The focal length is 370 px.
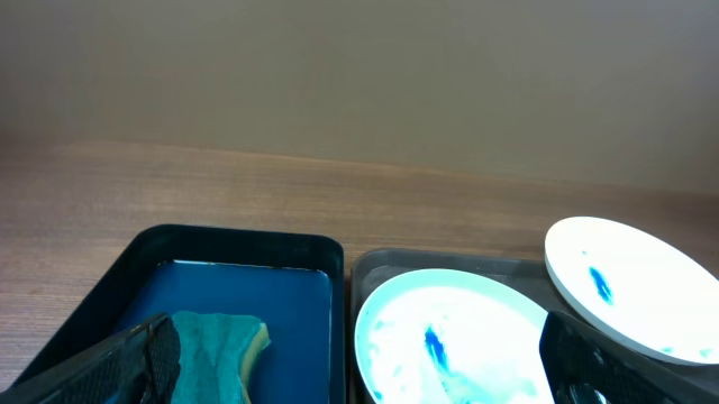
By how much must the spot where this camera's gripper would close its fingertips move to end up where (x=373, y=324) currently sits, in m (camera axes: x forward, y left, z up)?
(0.212, -0.012, -0.069)

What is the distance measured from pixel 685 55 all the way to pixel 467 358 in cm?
62.2

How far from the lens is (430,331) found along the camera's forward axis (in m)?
0.312

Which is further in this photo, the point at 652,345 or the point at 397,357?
the point at 652,345

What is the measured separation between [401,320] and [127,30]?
1.737ft

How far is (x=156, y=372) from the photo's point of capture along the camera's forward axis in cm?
9.0

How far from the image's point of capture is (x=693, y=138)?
2.115ft

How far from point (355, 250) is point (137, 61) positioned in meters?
0.425

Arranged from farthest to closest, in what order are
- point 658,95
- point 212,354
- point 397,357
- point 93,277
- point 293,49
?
point 658,95, point 293,49, point 93,277, point 397,357, point 212,354

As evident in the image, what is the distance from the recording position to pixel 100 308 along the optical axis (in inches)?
10.54

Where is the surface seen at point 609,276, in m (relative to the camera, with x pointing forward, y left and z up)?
(0.398, -0.275, -0.081)

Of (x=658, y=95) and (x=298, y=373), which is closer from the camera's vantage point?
(x=298, y=373)

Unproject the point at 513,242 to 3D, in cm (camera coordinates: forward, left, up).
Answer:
(46.6, -19.7, -5.1)

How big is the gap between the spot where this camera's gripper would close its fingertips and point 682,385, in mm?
64

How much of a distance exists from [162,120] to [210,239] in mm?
328

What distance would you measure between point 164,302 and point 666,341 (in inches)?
17.93

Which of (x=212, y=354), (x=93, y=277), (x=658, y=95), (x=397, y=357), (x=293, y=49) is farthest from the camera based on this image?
(x=658, y=95)

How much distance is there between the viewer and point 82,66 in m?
0.522

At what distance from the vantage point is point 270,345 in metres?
0.283

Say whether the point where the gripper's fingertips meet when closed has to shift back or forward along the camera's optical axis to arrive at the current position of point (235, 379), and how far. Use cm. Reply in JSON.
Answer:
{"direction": "forward", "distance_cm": 12.9}

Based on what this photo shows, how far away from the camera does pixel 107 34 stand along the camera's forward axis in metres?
0.503

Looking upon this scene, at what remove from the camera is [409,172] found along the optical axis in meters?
0.617

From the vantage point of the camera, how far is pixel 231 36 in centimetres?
51.4

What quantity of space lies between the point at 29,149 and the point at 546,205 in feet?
2.542

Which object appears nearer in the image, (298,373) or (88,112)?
(298,373)

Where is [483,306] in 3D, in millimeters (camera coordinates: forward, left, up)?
(344, -117, -98)

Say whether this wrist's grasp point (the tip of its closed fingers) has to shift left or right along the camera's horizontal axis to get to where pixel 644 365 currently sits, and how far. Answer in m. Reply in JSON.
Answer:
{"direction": "right", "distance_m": 0.049}
